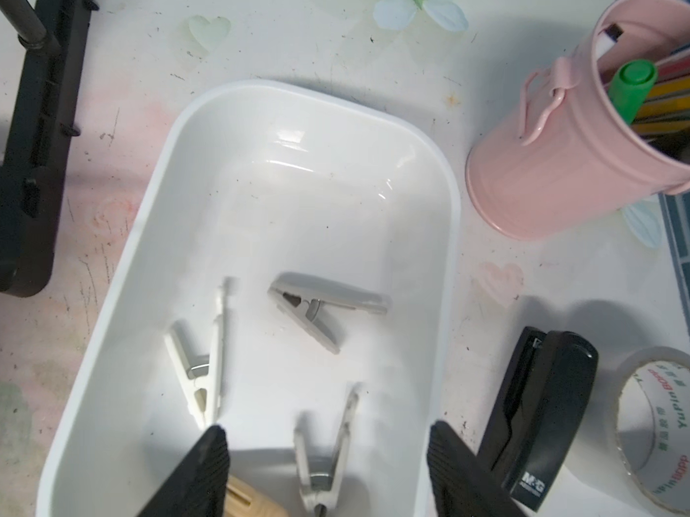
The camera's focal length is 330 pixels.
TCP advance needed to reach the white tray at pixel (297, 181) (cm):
17.4
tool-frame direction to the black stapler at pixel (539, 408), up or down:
down
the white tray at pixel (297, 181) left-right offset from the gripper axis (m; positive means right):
-0.019
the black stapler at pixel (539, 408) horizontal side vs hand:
right
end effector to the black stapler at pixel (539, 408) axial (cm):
7.4
